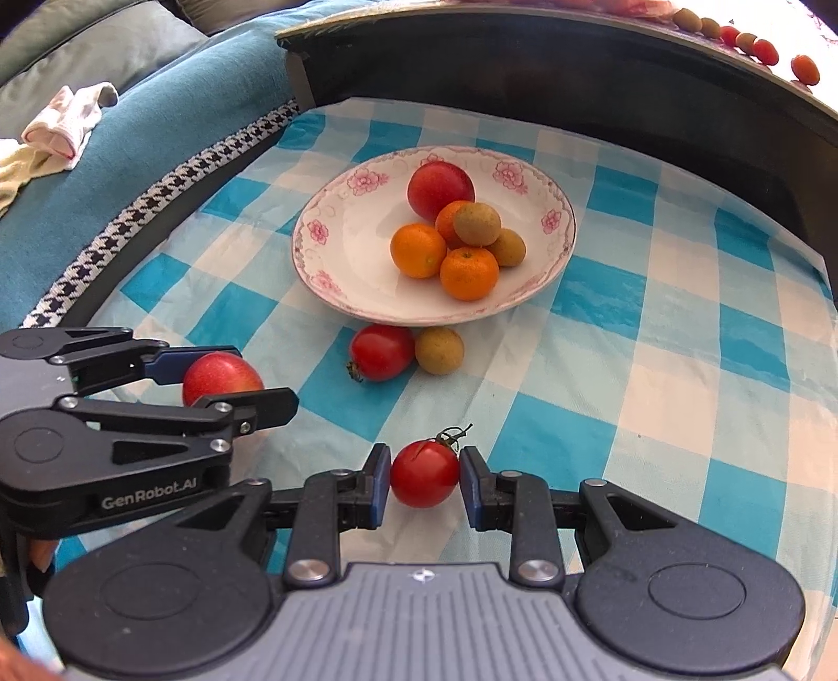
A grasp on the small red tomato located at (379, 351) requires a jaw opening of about 1.3 inches.
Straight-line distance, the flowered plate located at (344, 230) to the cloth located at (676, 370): 9.5 inches.
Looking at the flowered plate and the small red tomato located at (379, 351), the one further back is the flowered plate.
